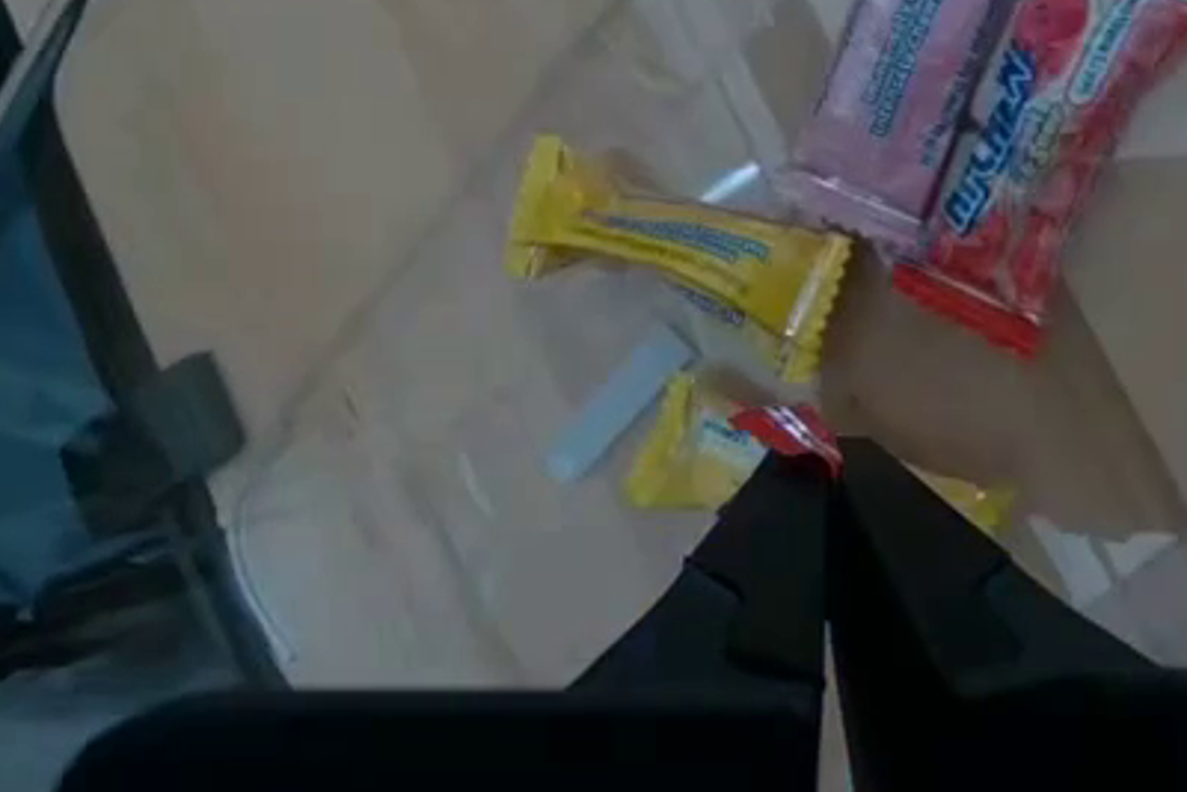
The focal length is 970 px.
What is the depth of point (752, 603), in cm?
6.7
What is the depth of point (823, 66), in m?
0.165
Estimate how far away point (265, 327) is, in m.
0.222
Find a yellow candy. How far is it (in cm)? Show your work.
Position in the image: (758, 265)
Endpoints: (516, 205), (830, 314)
Size in the image = sqrt((830 - 516)^2 + (314 - 205)^2) = 332 px
Real size: about 5.9 cm
Depth = focal length * real size / size in the image = 970 * 5.9 / 332 = 17.2 cm
